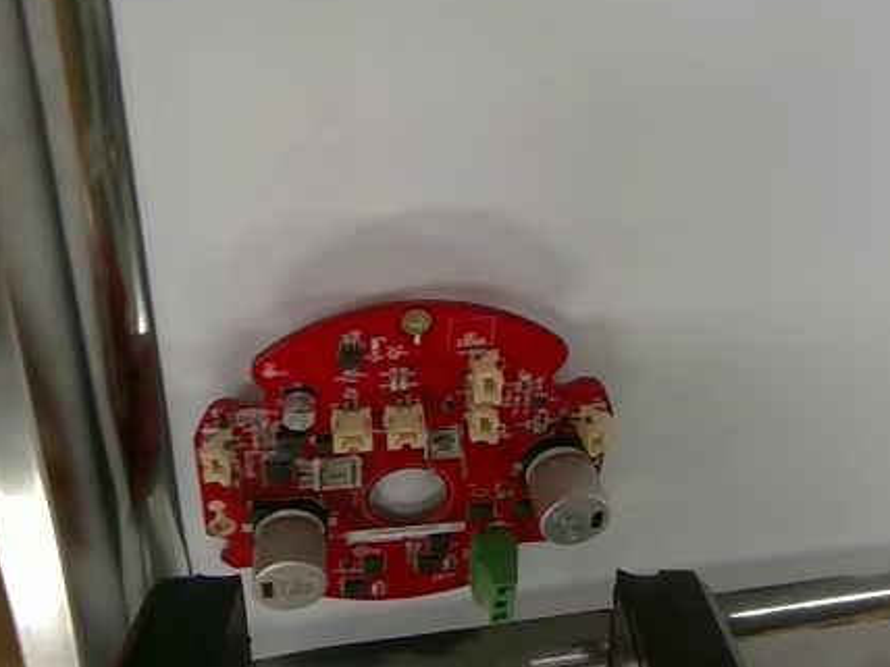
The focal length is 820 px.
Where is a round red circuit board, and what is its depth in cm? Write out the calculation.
Pixel: (402, 474)
Endpoints: (201, 477), (605, 422)
Span in the image = sqrt((605 - 201)^2 + (477 - 422)^2) = 408 px
Actual span ≈ 8.8 cm
Distance = focal length * actual span / span in the image = 820 * 8.8 / 408 = 17.7 cm
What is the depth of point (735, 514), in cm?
21.1
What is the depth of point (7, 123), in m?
0.138
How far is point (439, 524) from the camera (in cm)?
19.2
